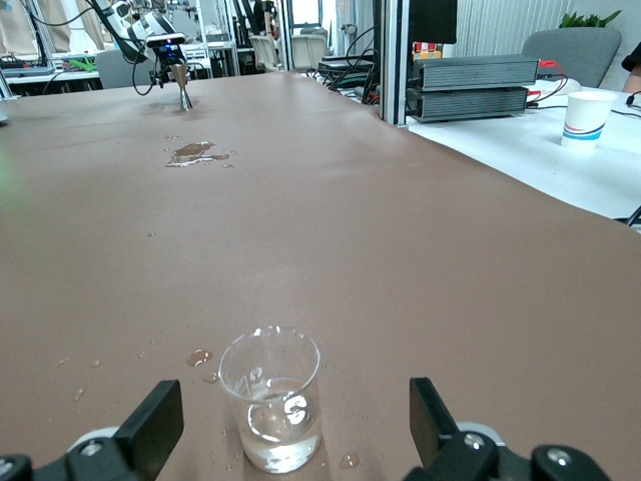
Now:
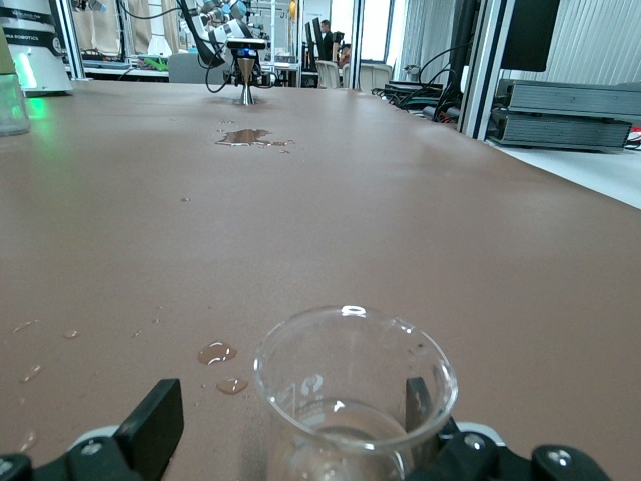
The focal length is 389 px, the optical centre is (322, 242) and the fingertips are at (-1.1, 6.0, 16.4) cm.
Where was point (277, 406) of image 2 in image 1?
[234, 392]
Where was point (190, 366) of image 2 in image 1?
[183, 369]
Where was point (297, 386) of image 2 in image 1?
[247, 377]
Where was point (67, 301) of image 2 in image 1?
[84, 340]
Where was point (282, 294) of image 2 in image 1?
[240, 305]
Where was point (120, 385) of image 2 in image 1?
[140, 390]
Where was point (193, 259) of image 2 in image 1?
[168, 288]
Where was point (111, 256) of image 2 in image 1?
[105, 297]
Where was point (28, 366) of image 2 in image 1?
[74, 390]
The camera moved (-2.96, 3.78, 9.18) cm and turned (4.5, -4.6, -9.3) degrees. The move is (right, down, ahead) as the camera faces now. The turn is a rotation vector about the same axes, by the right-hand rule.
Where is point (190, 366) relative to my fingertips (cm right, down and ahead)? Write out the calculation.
In image 1: (183, 369)
Lens distortion: small
Without the rotation = (183, 369) rotated by (-4.5, 4.6, 9.3) degrees = (193, 378)
Shift in y = 378 − 366 = 12 px
Pixels from centre = 378 − 242 = 136 px
Depth = (focal length × move down − pixels from centre × move ahead) ÷ shift = (389 × 3.78 − 136 × 9.18) ÷ 12 = (1470.42 − 1248.48) ÷ 12 = 221.94 ÷ 12 = 18.5 cm
Right of the camera = (x − centre x) × depth ÷ focal length = (190 − 322) × 18.5 ÷ 389 = -6.3 cm
Down from the camera = (y − centre y) × depth ÷ focal length = (366 − 242) × 18.5 ÷ 389 = 5.9 cm
Offset = (right, down, depth) − fingertips = (-6.3, 5.9, 18.5) − (-1.1, 6.0, 16.4) = (-5.2, -0.1, 2.1) cm
Between the fingers? no
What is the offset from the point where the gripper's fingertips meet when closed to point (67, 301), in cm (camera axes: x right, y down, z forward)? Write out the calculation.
In image 1: (84, 340)
Lens distortion: small
Without the rotation = (84, 340) rotated by (-4.5, 4.6, 9.3) degrees = (106, 331)
Shift in x = 106 − 67 = 39 px
Pixels from centre = 106 − 322 = -216 px
Depth = (focal length × move right − pixels from centre × move ahead) ÷ shift = (389 × (-2.96) − (-216) × 9.18) ÷ 39 = (-1151.44 − (-1982.88)) ÷ 39 = 831.44 ÷ 39 = 21.3 cm
Right of the camera ≈ -14.2 cm
Down from the camera ≈ 3.3 cm
Offset = (right, down, depth) − fingertips = (-14.2, 3.3, 21.3) − (-1.1, 6.0, 16.4) = (-13.1, -2.7, 4.9) cm
Between the fingers? no
